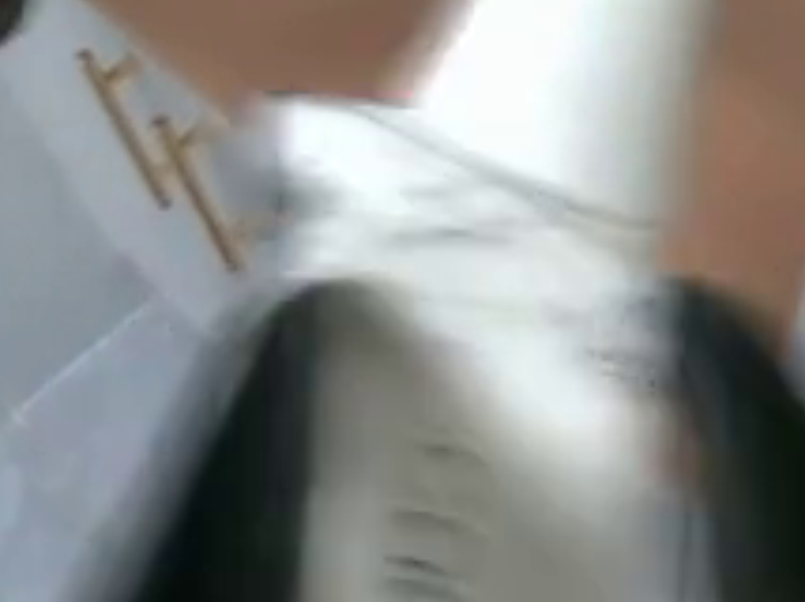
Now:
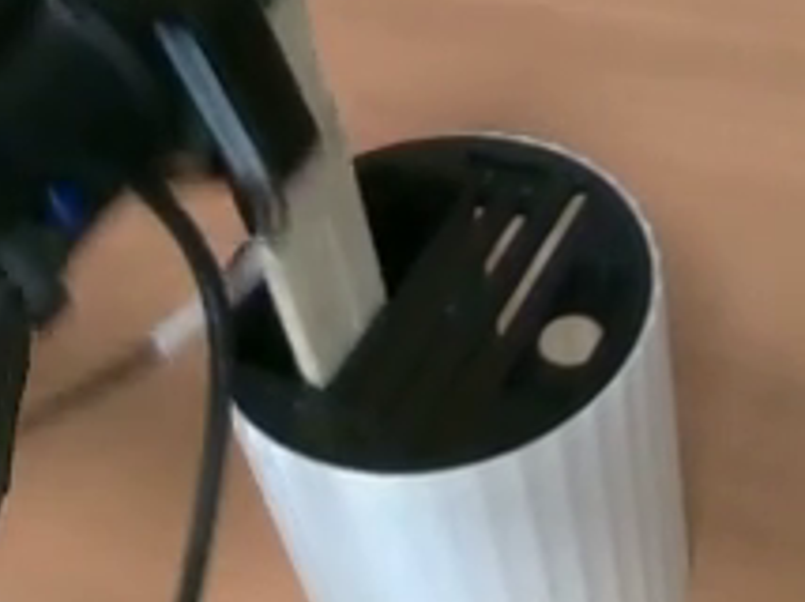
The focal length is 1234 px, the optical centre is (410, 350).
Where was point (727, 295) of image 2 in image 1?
out of view
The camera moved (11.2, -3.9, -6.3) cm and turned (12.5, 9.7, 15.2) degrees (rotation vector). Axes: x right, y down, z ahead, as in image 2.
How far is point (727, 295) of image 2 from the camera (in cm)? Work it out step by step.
Same point in image 1: out of view, so can't triangulate
Depth by eye ≈ 65.0 cm
